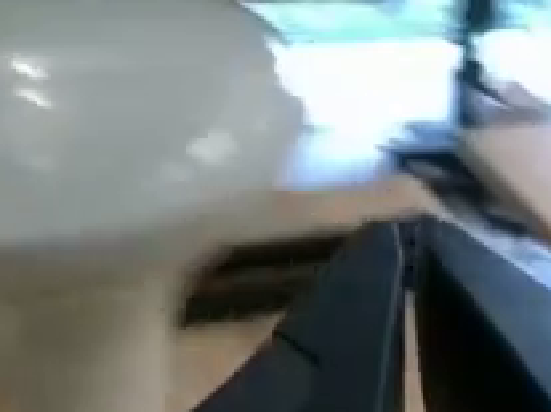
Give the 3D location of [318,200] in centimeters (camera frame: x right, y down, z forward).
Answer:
(3.9, -0.6, 76.6)

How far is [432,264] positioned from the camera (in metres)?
0.093

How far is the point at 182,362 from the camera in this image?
1.946ft

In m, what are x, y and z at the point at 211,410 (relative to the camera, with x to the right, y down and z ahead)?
(-0.004, 0.014, 0.064)

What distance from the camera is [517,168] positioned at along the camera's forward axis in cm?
88.3

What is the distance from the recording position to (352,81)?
3078mm

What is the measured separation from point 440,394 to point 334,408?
3.1 centimetres

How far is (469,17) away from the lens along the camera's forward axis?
2420 mm

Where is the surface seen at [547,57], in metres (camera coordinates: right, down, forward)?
(0.997, -0.546, 3.070)

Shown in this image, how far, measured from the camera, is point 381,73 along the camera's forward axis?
10.343 ft

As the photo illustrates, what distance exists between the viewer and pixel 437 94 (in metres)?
2.943

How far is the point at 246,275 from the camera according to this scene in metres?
0.660

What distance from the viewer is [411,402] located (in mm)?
554
